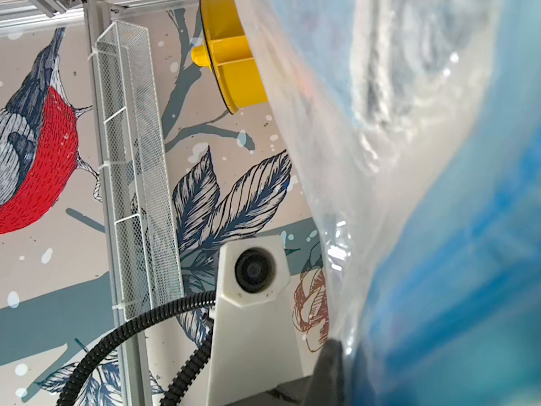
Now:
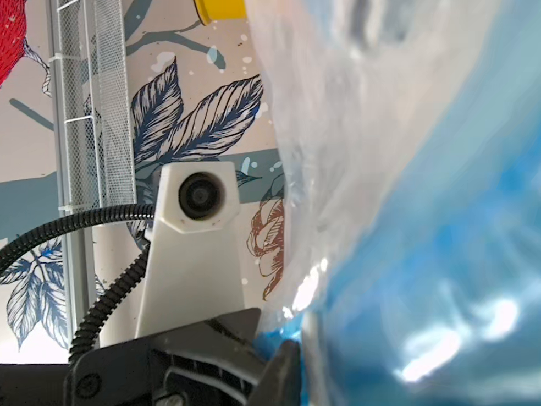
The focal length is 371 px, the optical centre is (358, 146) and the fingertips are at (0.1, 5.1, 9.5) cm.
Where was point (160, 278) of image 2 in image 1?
[224, 352]
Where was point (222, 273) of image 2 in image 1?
[279, 342]
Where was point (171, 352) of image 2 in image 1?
out of view
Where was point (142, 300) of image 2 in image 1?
[209, 376]
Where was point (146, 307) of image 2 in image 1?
[213, 382]
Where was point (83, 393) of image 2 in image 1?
out of view
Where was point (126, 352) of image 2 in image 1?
out of view
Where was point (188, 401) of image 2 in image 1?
out of view
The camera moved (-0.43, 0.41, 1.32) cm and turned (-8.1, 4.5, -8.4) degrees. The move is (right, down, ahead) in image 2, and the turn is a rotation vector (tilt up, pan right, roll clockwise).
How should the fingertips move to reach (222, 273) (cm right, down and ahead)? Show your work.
In image 1: (279, 342)
Lens distortion: small
Without the rotation = (279, 342) rotated by (8.1, -4.5, 8.4) degrees = (230, 268)
Parallax in x = 230 − 222 = 8 px, too small to triangulate
Estimated depth ≈ 19.4 cm
Right of the camera ≈ -7.1 cm
Down from the camera ≈ 6.2 cm
From the fingertips = (right, down, depth) − fingertips = (-7.1, 6.2, 19.4) − (0.1, 5.1, 9.5) = (-7.2, 1.1, 9.9) cm
Between the fingers? no
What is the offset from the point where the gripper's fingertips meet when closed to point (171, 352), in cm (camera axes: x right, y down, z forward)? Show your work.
In image 1: out of view, so can't triangulate
Estimated depth ≈ 14.2 cm
Right of the camera ≈ -7.2 cm
Down from the camera ≈ 7.4 cm
From the fingertips = (right, down, depth) − fingertips = (-7.2, 7.4, 14.2) − (0.1, 5.1, 9.5) = (-7.3, 2.3, 4.7) cm
Between the fingers? no
